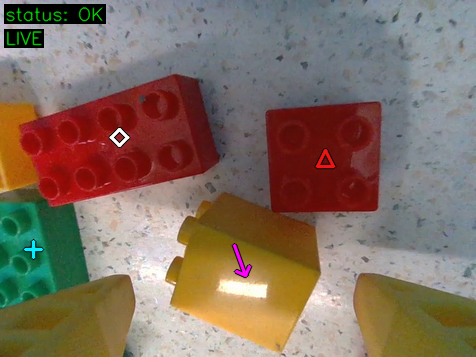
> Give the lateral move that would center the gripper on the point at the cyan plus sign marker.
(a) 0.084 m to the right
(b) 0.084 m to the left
b
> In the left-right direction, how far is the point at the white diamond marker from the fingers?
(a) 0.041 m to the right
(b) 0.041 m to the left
b
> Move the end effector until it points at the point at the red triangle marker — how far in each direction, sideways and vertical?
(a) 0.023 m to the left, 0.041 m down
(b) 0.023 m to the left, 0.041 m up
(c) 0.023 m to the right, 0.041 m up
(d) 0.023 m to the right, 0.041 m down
c
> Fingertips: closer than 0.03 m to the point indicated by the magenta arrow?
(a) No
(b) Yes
b
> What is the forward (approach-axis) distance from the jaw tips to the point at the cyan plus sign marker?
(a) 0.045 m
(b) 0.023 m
b
